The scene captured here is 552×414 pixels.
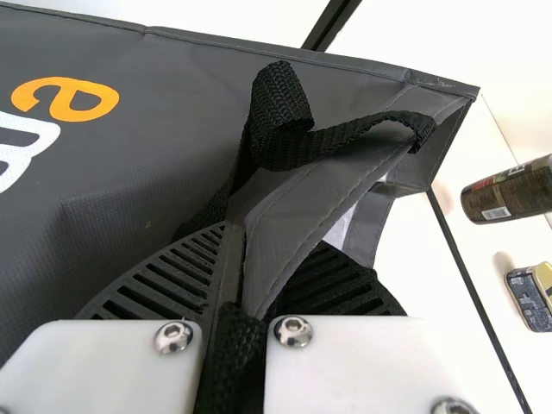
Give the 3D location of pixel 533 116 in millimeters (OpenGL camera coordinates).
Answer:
(498, 166, -644)

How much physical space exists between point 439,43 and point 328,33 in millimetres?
205

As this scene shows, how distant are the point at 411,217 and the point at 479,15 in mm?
299

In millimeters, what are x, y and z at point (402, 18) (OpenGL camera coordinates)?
(161, 234, -426)

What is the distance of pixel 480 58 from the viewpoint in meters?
0.577

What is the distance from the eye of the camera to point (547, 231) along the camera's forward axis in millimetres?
628

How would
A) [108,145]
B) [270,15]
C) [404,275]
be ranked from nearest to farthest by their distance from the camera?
1. [108,145]
2. [270,15]
3. [404,275]

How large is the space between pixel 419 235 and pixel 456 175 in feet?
0.547

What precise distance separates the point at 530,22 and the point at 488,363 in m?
0.514

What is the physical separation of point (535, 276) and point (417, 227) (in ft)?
0.622

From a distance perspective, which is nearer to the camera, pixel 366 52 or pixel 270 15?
pixel 270 15

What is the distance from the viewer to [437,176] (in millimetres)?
541

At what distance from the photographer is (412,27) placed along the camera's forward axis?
44.6cm

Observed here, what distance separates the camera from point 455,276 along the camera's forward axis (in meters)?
0.475

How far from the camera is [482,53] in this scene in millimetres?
560

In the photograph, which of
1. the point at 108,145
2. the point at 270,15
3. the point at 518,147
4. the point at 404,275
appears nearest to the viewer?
the point at 108,145

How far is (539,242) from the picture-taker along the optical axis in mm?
602

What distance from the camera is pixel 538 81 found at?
2.071 ft

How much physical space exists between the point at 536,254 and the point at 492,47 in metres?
0.363

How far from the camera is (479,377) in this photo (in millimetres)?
426

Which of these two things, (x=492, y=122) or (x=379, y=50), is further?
(x=492, y=122)

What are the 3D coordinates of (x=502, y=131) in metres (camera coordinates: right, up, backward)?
(0.471, 0.146, -0.693)

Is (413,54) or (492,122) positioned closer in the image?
(413,54)
